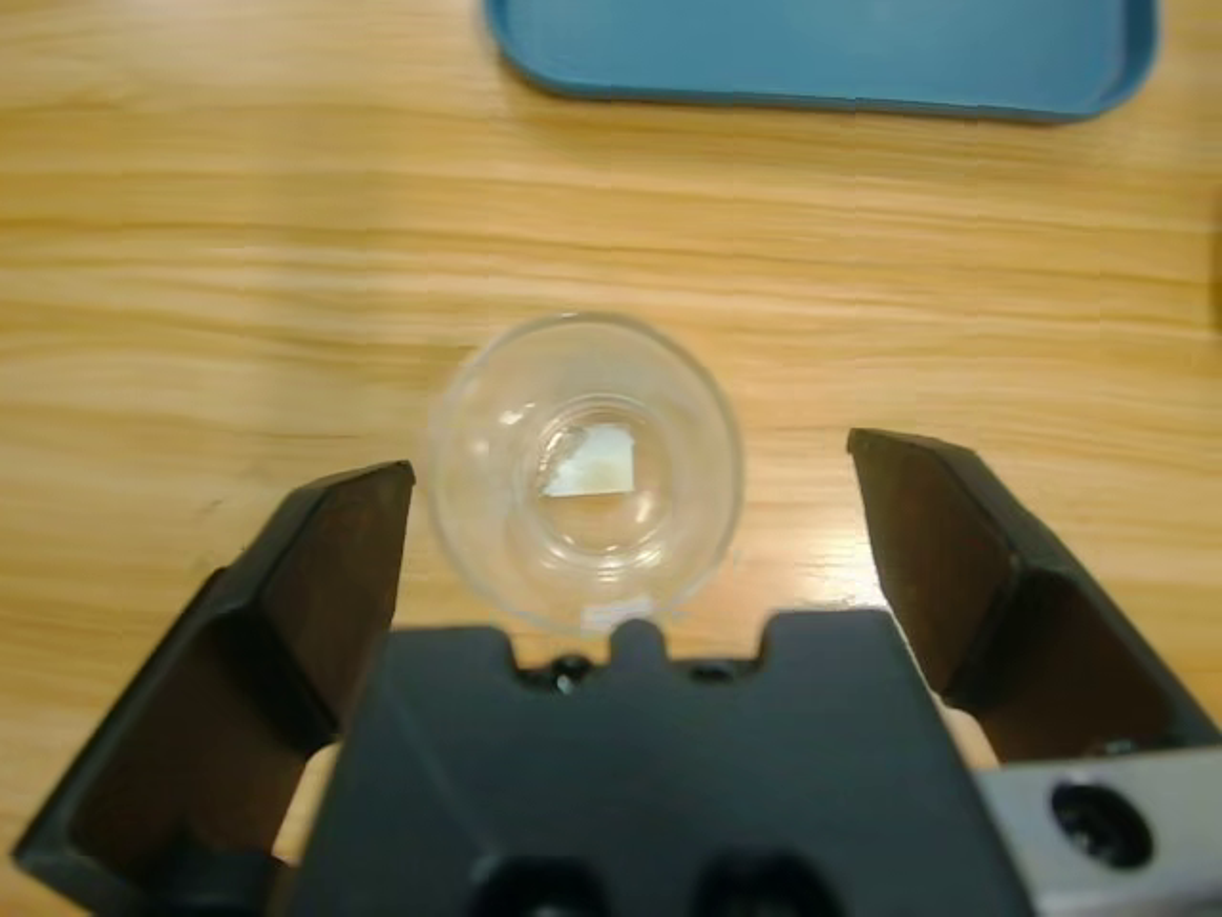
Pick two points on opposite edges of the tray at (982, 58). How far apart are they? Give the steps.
True size ≈ 22.7 cm
Opposite edges: (510, 61), (1152, 61)
Size in the image = 1152 - 510 = 642 px
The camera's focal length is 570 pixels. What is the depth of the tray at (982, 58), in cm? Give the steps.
Depth = focal length × true size / size in the image = 570 × 22.7 / 642 = 20.2 cm
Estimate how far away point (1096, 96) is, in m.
0.20
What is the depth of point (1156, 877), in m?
0.04
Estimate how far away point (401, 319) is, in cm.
20.7
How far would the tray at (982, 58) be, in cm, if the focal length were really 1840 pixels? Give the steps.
Depth = focal length × true size / size in the image = 1840 × 22.7 / 642 = 65.1 cm
